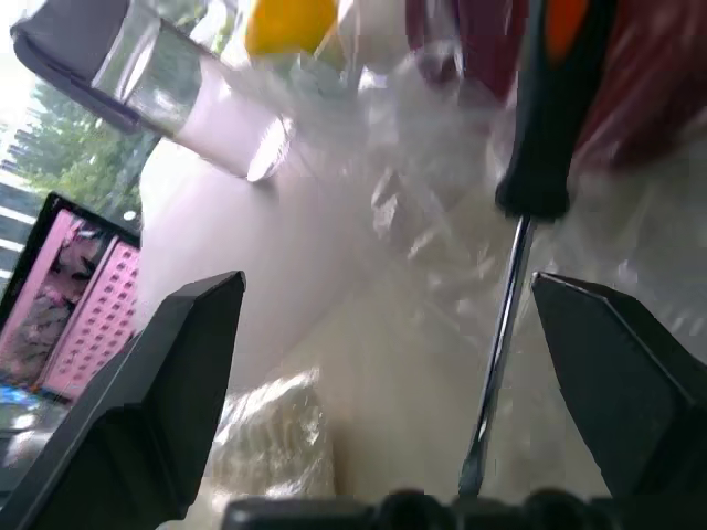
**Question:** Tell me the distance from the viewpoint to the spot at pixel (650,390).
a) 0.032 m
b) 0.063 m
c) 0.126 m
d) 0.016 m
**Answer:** b) 0.063 m

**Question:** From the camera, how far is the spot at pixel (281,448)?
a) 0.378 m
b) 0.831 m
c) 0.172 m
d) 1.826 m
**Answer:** c) 0.172 m

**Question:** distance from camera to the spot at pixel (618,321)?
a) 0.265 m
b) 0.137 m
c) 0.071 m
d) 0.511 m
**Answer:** c) 0.071 m

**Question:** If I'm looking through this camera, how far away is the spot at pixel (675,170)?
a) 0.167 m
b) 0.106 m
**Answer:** b) 0.106 m

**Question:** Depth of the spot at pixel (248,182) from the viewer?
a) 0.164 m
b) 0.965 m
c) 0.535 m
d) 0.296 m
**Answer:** d) 0.296 m

